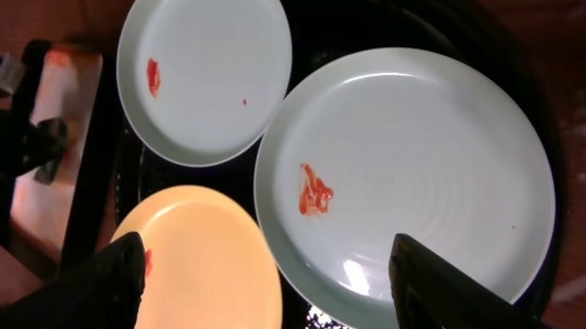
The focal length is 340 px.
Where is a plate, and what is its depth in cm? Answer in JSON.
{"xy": [412, 137], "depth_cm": 22.9}
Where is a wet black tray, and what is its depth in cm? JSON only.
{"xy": [361, 7], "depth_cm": 25.8}
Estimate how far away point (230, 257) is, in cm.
29.1
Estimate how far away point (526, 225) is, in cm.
18.7
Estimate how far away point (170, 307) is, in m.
0.32
